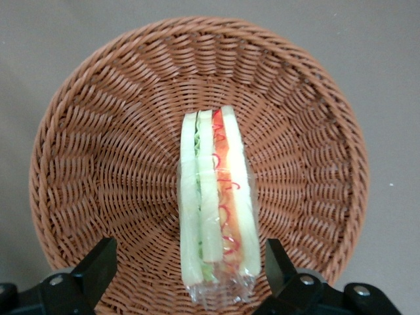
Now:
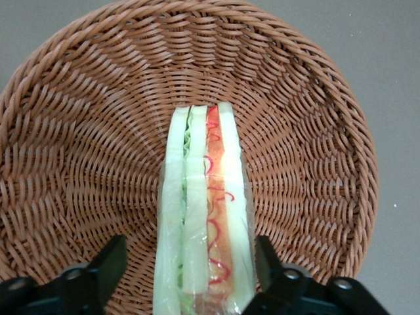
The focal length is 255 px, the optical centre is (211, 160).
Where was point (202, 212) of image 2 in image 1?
[214, 199]
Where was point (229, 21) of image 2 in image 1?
[225, 37]
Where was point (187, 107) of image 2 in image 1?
[195, 112]
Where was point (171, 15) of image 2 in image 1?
[175, 37]
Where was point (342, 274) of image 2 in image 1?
[341, 248]
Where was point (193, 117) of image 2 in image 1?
[200, 121]
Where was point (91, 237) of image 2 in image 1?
[122, 231]
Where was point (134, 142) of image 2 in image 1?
[152, 146]
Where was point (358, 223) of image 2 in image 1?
[352, 202]
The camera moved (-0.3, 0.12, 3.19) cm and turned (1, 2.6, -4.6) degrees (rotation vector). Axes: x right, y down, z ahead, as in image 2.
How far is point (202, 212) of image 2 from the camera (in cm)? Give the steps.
Same point in image 1: (214, 199)
Lens distortion: small
With the camera's turn undone = (214, 199) rotated by (-1, -2.6, 4.6) degrees = (199, 203)
Shift in y = 203 - 212 = -9 px, too small to triangulate
Depth by eye ≈ 14.2 cm
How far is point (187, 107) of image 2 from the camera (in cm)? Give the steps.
Same point in image 1: (195, 112)
Lens distortion: small
With the camera's turn undone = (195, 112) rotated by (-1, -2.6, 4.6) degrees = (187, 115)
Shift in y = 115 - 107 = 8 px, too small to triangulate
Depth by eye ≈ 20.8 cm
